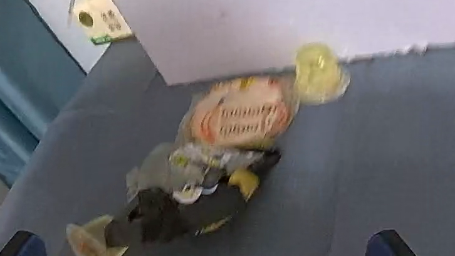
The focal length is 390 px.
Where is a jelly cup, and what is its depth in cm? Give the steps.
Pixel: (318, 66)
Opposite edges: (294, 74), (347, 74)
Span in the image = 347 - 294 = 53 px
True span ≈ 4.2 cm
Distance = focal length · true span / span in the image = 390 · 4.2 / 53 = 30.9 cm
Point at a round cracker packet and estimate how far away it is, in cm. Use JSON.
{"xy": [240, 118], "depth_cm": 27.6}
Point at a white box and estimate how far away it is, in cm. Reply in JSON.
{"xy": [303, 4], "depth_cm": 26.9}
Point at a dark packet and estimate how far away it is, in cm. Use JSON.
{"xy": [197, 199], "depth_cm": 19.8}
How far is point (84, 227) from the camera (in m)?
0.253
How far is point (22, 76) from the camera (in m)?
0.703
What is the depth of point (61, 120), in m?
0.445
